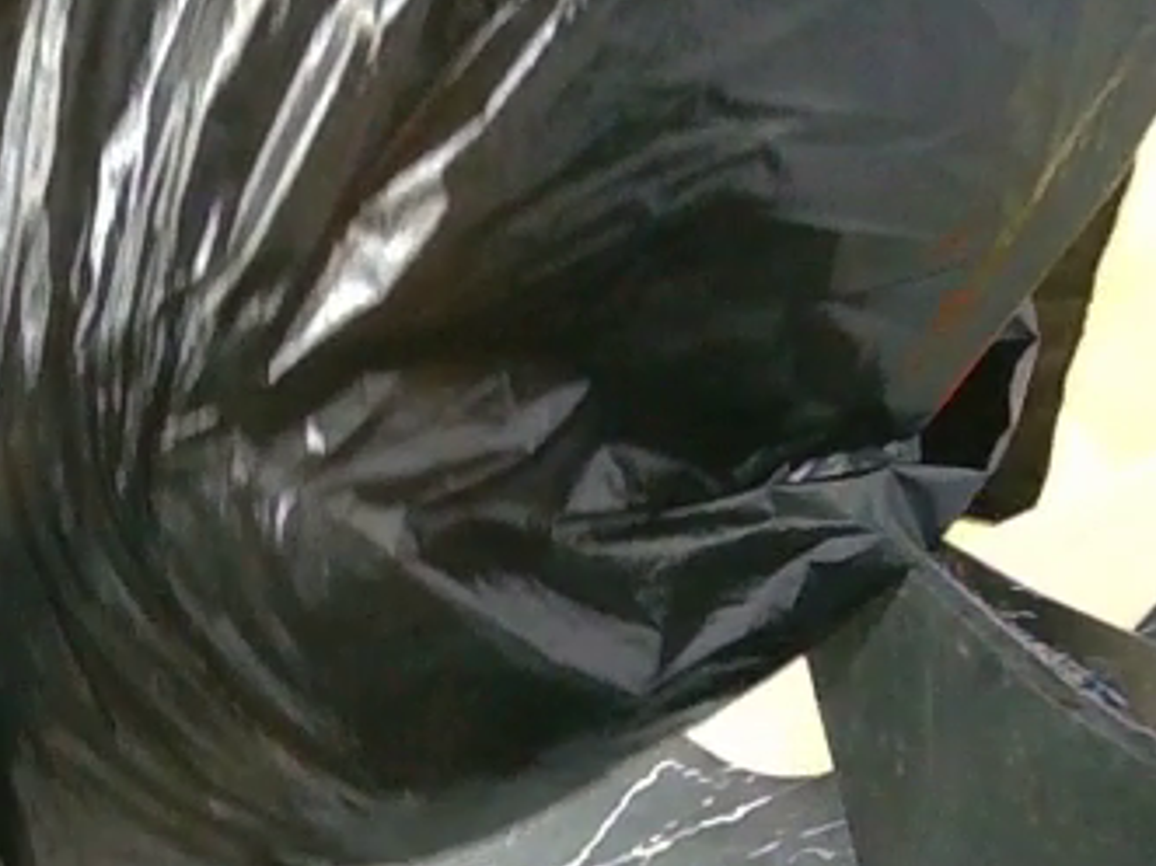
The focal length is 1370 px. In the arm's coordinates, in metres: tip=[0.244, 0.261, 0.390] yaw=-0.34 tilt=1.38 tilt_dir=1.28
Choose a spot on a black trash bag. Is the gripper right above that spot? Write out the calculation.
Black trash bag: pixel (501, 8)
Going straight down, the gripper lands at: (433, 524)
Offset right in the picture ≈ 0.027 m
Offset up in the picture ≈ 0.002 m
Picture right, in the arm's axes = (cos(yaw), sin(yaw)) = (cos(-0.34), sin(-0.34)) = (0.943, -0.333)
Picture up, in the arm's axes = (-sin(yaw), cos(yaw)) = (0.333, 0.943)
Move = offset right × picture right + offset up × picture up = 0.027 × (0.943, -0.333) + 0.002 × (0.333, 0.943) = (0.026, -0.007) m
Target = tip + move = (0.244, 0.261) + (0.026, -0.007) = (0.270, 0.254) m
Distance to move = √(0.026² + (-0.007)²) = 0.027 m
Lined up (within 0.02 m)? 0.027 ≥ 0.02, so no
